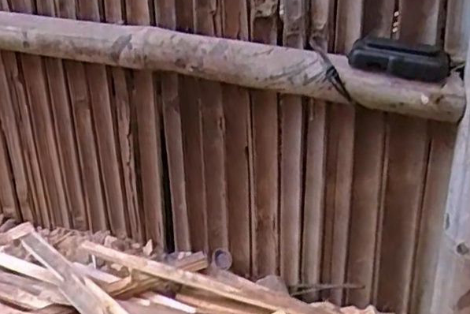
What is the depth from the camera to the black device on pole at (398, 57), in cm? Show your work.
Edges: (350, 50), (450, 67)
True size across the view ≈ 11.8 cm
Size in pixels = sqrt((450 - 350)^2 + (67 - 50)^2) = 101 px
Focal length ≈ 590 px
Depth = focal length * true size / size in pixels = 590 * 11.8 / 101 = 68.9 cm
